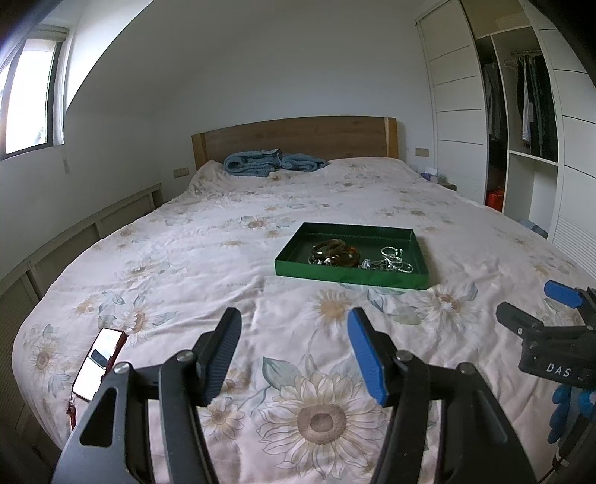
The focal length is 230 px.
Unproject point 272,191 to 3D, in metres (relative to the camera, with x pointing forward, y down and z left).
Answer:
(1.254, -0.335, 0.129)

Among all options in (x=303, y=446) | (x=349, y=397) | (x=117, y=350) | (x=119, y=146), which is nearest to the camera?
(x=303, y=446)

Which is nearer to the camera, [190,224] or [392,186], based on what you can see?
[190,224]

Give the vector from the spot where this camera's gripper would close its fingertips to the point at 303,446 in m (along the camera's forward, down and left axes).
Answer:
(0.036, 0.161, -0.009)

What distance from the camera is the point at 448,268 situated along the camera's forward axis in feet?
1.354

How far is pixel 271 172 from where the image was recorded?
5.186 feet

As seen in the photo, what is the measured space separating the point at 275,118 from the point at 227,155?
0.538 metres

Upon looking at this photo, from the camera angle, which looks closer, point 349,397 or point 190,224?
point 349,397

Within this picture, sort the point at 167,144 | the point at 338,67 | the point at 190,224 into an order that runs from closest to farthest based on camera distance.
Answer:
the point at 190,224, the point at 338,67, the point at 167,144

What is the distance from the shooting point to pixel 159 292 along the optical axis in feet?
1.399

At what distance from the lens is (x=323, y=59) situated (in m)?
1.539

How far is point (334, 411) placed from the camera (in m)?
0.198

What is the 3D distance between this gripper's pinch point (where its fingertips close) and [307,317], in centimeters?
22.6

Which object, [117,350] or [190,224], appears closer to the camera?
[117,350]

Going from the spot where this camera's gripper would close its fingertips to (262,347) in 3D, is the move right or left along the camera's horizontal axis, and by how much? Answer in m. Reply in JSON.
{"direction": "left", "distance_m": 0.045}

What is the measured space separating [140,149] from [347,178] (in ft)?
5.883

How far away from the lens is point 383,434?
0.537 ft

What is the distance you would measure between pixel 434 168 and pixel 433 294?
87.35 inches

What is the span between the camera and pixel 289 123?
1741 millimetres

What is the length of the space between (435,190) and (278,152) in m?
1.119

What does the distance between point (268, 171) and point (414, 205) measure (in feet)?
3.544

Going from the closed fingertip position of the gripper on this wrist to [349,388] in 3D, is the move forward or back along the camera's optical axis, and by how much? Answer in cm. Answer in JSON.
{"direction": "forward", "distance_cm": 9.5}

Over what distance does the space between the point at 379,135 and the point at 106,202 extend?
2.308 meters

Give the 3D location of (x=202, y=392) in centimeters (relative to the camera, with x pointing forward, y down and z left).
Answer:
(6.4, 4.9, 3.2)

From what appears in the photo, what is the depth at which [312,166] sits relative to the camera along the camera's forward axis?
160.6 cm

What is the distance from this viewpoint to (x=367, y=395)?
0.214 metres

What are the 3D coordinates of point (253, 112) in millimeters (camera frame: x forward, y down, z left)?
(1738, -1226, 371)
